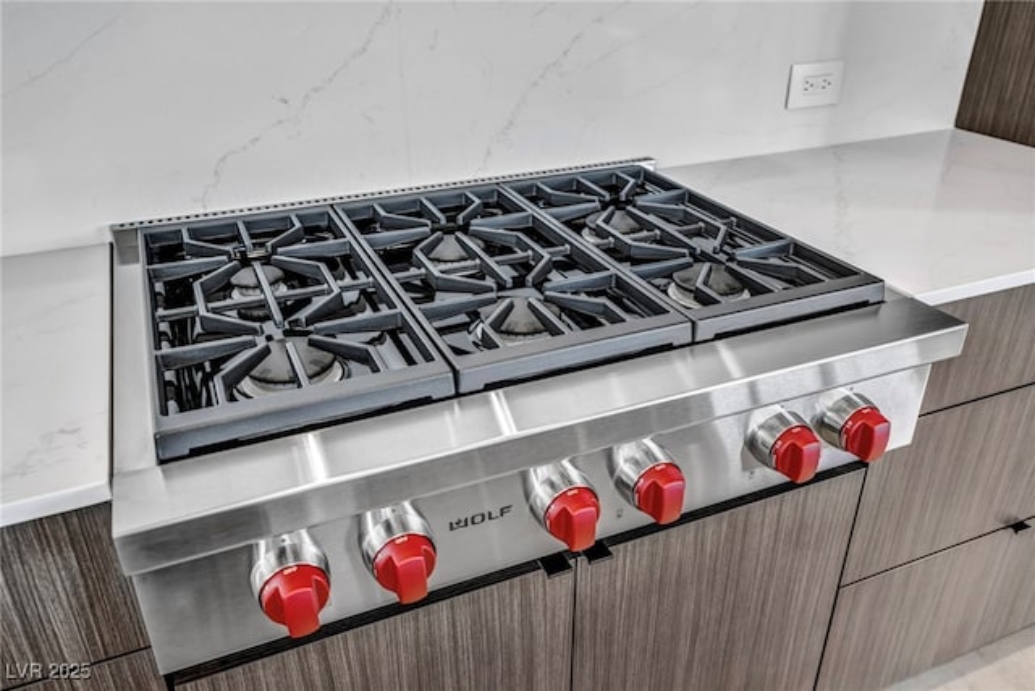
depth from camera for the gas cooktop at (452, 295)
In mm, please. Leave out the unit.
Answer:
1422
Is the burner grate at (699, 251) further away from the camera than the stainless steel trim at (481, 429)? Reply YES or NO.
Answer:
YES
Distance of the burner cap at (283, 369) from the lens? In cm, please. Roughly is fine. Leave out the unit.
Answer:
126
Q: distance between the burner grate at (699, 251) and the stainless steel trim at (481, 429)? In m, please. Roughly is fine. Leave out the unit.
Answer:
0.45
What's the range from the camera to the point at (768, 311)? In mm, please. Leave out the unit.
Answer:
1353
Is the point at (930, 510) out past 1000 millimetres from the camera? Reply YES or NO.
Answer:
YES
